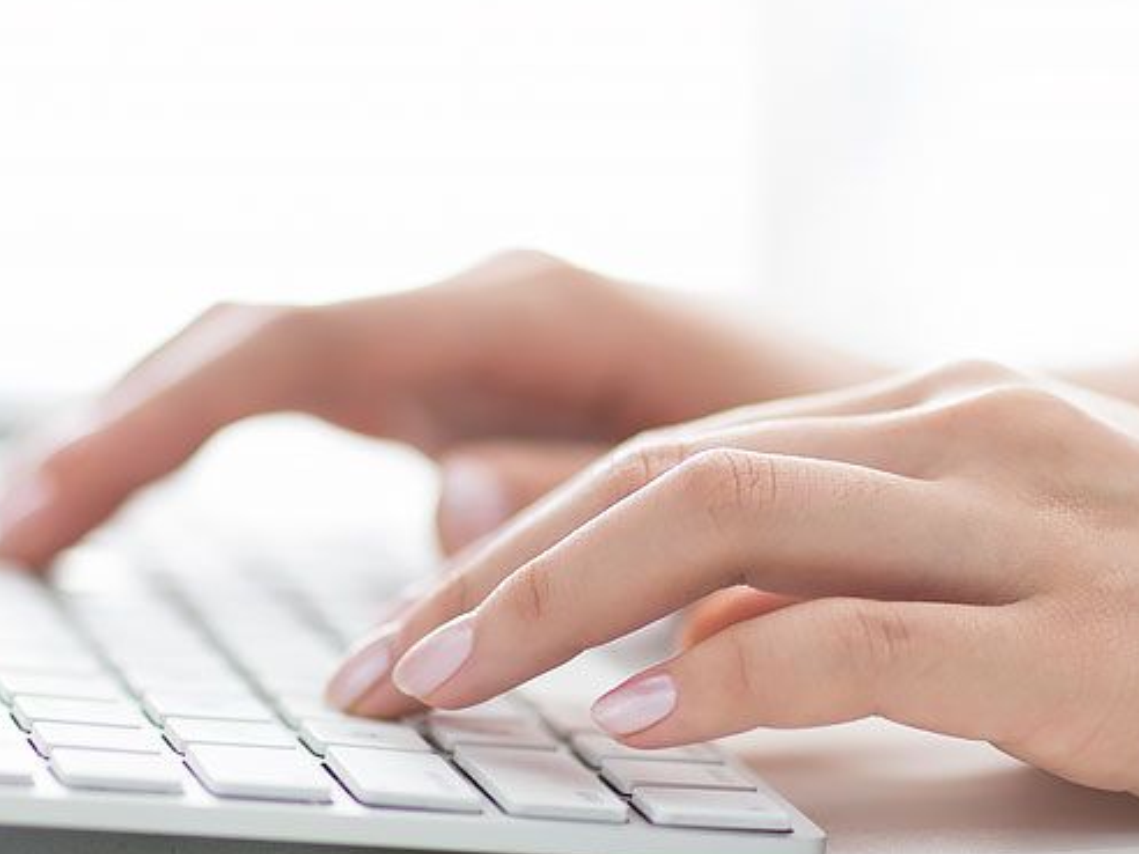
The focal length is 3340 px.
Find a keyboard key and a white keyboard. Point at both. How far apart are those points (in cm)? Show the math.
Keyboard key: pixel (714, 811), depth: about 39.2 cm
White keyboard: pixel (109, 688), depth: about 41.5 cm
Difference across the image: about 7.6 cm
Depth difference = 41.5 - 39.2 = 2.3 cm
Straight-line distance = sqrt(difference across the image^2 + depth difference^2) = sqrt(7.6^2 + 2.3^2) = 7.9 cm
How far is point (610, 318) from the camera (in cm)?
57.1
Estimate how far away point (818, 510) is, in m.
0.408
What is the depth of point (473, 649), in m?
0.410
